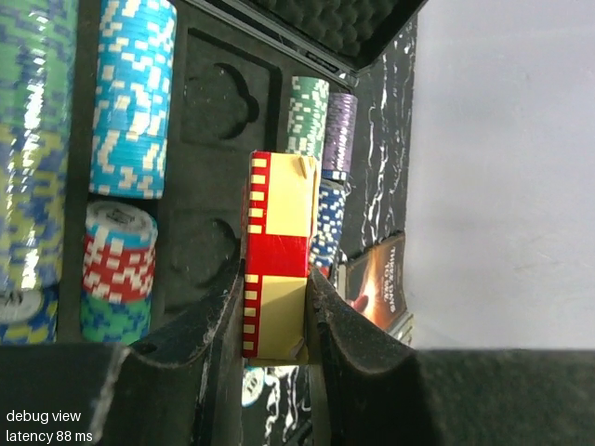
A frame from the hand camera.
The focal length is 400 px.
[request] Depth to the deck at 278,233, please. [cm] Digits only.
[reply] 12.5
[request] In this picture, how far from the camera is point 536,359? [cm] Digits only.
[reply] 3.4
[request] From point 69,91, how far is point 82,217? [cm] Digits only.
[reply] 6.0
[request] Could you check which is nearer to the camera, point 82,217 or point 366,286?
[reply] point 82,217
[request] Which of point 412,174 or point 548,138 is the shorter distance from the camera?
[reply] point 548,138
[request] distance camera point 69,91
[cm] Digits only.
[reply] 17.1
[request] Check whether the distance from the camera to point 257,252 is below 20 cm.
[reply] yes
